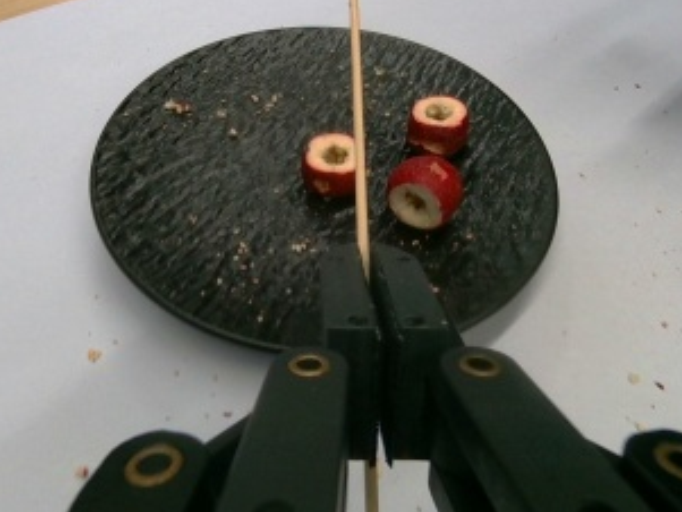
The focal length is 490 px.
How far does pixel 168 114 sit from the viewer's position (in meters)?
0.240

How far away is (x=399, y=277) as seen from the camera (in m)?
0.094

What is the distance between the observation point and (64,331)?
0.186 metres

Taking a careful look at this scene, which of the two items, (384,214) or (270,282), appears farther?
(384,214)

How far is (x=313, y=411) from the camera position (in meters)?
0.062

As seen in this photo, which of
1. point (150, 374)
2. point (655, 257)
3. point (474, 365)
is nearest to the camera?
point (474, 365)

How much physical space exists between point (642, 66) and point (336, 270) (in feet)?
1.082

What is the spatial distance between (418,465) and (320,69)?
0.691 feet

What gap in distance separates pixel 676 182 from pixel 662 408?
0.134 metres

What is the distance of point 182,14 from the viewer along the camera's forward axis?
327mm

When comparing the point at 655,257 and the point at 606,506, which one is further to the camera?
the point at 655,257

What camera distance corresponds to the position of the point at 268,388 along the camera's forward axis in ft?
0.217

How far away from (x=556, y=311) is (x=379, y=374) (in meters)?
0.155

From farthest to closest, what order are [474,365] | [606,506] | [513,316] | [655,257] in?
[655,257]
[513,316]
[474,365]
[606,506]

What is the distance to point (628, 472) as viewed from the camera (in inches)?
2.31

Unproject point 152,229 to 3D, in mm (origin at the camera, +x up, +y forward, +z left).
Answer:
(11, 196, 76)

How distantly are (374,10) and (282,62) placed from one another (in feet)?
0.374

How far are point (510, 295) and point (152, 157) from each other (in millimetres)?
165

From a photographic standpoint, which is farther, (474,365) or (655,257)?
(655,257)

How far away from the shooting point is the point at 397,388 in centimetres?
7.8

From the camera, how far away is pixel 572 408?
0.186 m

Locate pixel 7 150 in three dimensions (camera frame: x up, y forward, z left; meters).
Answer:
(0.054, 0.241, 0.170)

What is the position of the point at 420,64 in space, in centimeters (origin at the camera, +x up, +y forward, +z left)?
(10.7, 27.8, -4.4)
